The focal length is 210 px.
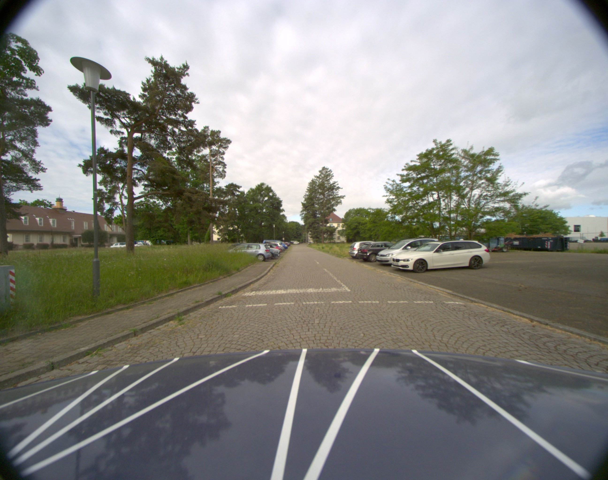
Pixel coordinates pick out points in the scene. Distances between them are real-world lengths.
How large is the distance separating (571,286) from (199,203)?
62.5 feet

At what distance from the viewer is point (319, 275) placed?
34.4 feet

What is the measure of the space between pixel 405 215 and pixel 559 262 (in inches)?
405

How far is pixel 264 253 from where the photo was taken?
16.8 metres

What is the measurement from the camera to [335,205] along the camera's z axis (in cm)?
7902

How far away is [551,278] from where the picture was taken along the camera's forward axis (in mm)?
8129

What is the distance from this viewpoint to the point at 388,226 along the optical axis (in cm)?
2024

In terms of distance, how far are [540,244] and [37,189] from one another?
240 feet

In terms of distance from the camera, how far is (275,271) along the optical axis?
1224 centimetres

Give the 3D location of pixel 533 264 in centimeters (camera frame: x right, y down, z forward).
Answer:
(1240, 120, 1157)

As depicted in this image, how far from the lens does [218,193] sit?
6058 cm

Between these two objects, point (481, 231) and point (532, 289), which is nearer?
point (532, 289)

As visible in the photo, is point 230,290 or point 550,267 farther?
point 550,267

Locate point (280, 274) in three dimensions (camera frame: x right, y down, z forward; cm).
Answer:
(-130, 170, 1123)

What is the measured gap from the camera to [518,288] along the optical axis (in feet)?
23.1

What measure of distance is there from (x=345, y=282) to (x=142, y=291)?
22.0 feet

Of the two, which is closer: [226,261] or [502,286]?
[502,286]

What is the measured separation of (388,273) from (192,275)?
9.13 metres

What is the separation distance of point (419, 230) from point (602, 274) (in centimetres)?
1368

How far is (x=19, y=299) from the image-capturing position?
3.96 metres

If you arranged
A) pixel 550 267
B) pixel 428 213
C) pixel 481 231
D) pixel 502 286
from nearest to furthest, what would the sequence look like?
pixel 502 286, pixel 550 267, pixel 428 213, pixel 481 231

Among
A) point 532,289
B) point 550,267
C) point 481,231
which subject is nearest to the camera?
point 532,289

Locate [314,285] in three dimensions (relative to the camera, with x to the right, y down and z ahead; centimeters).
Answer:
(36, 162, 800)
